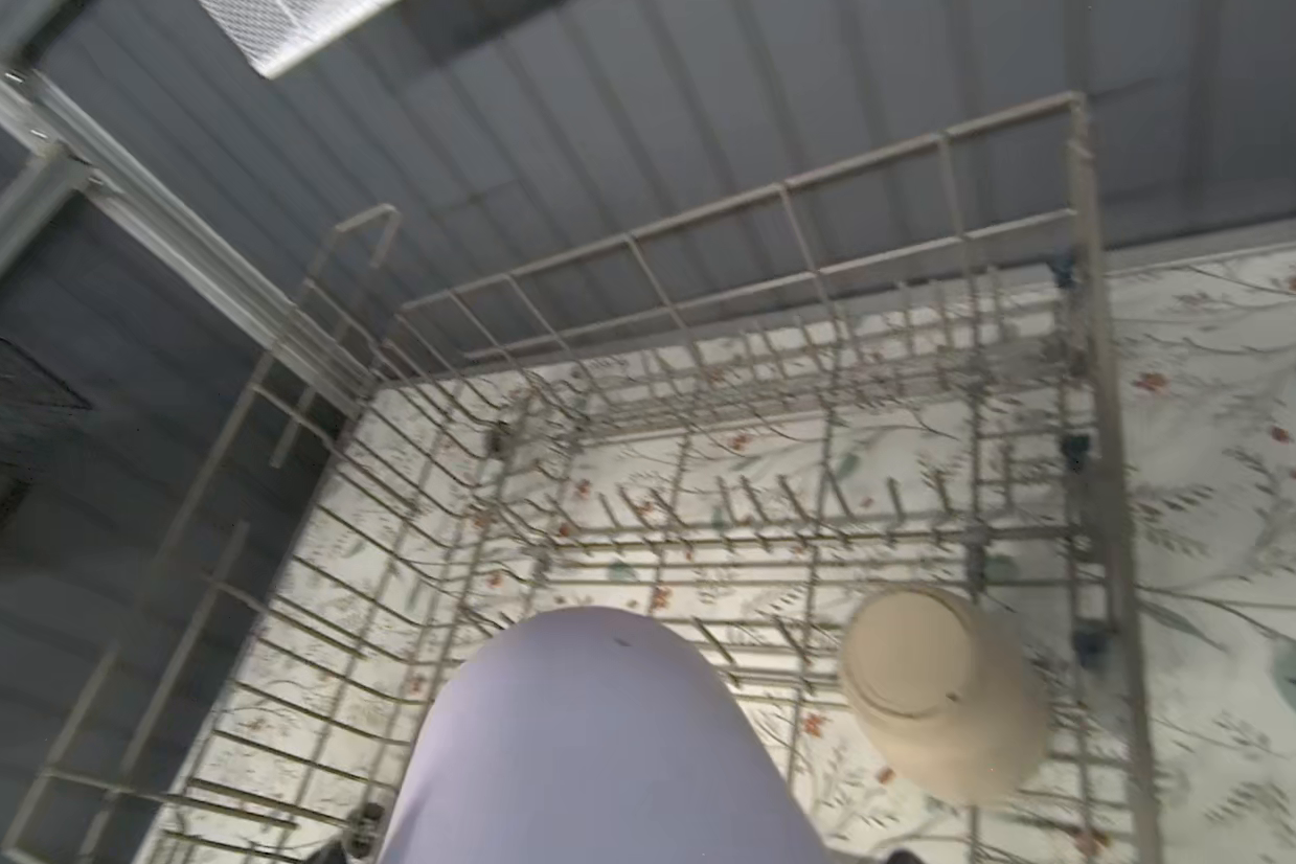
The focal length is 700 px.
The vertical direction in the picture that takes the dish rack at (719, 458) to the beige cup at (941, 684) is down.
Judged by distance to the camera, the dish rack at (719, 458) versus the beige cup at (941, 684) is farther.
Centring the beige cup at (941, 684) horizontally in the photo means moving it to the left.
